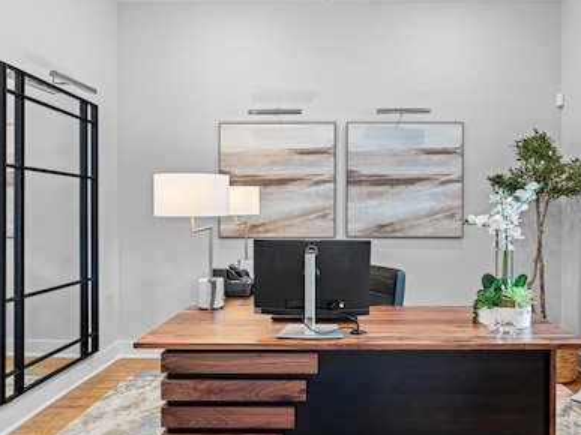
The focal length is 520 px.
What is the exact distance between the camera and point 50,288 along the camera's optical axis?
3.66 meters

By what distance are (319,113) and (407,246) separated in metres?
1.38

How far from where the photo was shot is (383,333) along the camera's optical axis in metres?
2.20

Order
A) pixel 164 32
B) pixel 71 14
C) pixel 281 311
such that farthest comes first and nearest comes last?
pixel 164 32 > pixel 71 14 > pixel 281 311

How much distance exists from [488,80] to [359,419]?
328 cm

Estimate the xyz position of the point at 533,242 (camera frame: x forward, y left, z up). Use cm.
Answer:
(431, -210, -21)

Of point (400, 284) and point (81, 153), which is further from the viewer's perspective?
point (81, 153)

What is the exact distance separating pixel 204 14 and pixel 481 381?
149 inches

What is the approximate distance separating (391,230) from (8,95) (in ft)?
9.48

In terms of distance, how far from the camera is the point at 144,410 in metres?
3.38

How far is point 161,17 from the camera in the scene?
4.61 metres

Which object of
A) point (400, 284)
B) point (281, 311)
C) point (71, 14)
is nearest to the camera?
point (281, 311)

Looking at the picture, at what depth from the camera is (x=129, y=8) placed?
183 inches

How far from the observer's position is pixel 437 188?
4.33 meters

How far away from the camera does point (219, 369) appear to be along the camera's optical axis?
2.16m

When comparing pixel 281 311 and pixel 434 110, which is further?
pixel 434 110

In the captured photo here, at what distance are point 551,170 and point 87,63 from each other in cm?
356

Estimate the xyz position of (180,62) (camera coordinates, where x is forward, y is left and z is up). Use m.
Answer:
(4.60, 0.94, 1.35)

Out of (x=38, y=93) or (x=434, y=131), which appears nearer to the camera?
(x=38, y=93)

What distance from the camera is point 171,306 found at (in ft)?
15.2

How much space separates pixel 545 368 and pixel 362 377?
30.2 inches

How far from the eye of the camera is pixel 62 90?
370 cm

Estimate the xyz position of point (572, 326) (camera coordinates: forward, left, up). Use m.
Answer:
(4.00, -2.28, -0.88)
